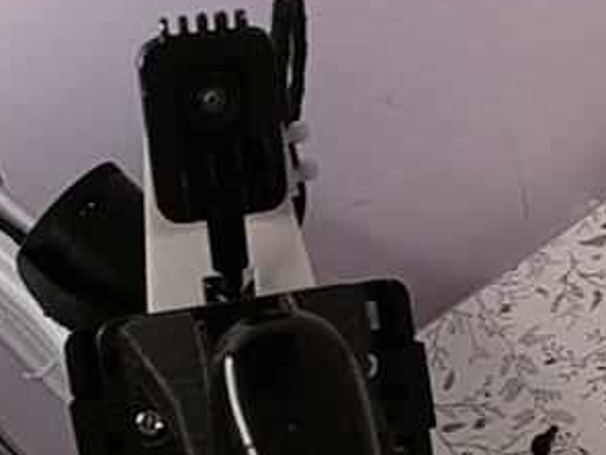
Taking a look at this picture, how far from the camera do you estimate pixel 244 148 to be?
0.181 m

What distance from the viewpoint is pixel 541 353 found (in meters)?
0.577

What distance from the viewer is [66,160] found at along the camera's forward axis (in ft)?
2.210

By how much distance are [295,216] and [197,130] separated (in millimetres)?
47

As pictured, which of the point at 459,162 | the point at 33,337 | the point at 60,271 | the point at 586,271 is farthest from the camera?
the point at 459,162

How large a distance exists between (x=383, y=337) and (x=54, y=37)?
0.550 m

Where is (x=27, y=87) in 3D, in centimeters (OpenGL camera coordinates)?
(-27.1, 13.6, -64.3)

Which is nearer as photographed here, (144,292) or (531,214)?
(144,292)

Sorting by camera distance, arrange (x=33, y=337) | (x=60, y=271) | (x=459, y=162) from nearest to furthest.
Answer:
(x=60, y=271), (x=33, y=337), (x=459, y=162)

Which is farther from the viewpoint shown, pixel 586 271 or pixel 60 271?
pixel 586 271

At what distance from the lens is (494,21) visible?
0.697m

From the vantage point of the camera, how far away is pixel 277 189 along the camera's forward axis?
7.32 inches

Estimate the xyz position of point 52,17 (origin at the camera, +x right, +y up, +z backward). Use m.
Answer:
(-0.243, 0.201, -0.625)

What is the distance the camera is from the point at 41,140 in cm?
66.3

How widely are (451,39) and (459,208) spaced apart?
0.184 metres

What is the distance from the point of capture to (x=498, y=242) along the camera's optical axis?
2.562 ft

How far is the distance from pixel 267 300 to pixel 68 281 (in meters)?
0.107

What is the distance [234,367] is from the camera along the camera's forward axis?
3.59 inches

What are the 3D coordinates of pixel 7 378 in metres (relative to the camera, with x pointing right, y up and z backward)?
(-0.332, -0.171, -0.729)

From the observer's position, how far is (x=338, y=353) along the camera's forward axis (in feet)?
0.309

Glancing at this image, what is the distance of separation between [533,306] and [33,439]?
57.5cm

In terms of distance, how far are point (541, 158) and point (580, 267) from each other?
167 mm

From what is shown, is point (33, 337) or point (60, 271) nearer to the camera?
point (60, 271)
